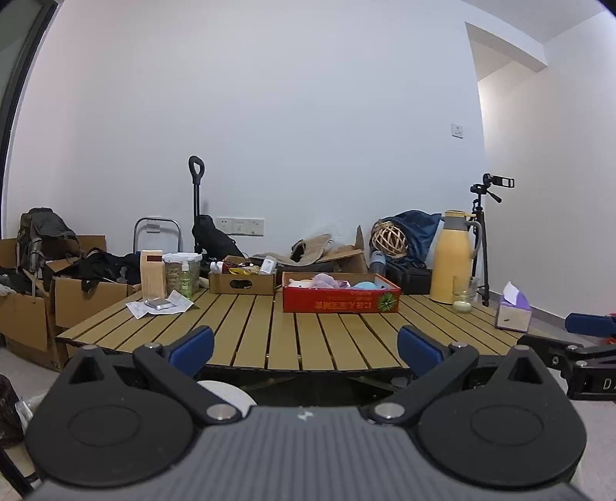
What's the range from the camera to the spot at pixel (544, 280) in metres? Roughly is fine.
1.8
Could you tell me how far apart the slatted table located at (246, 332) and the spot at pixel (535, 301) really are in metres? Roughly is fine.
2.5
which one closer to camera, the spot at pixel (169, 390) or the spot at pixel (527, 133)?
spot at pixel (169, 390)
